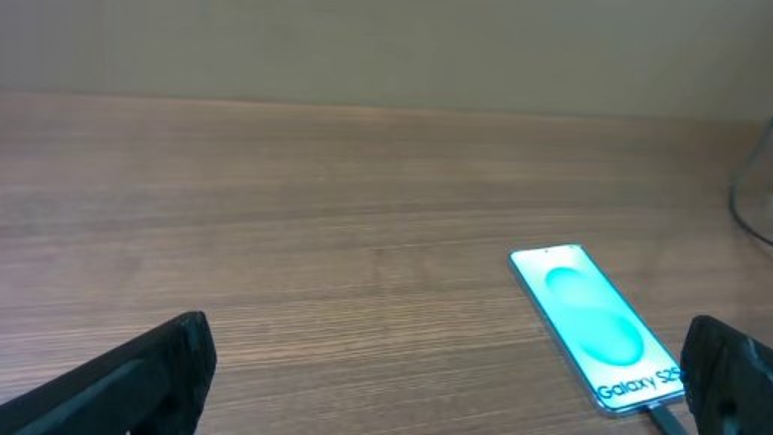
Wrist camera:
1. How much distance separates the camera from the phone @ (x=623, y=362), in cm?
~31.4 centimeters
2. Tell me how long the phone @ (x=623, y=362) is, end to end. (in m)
~0.140 meters
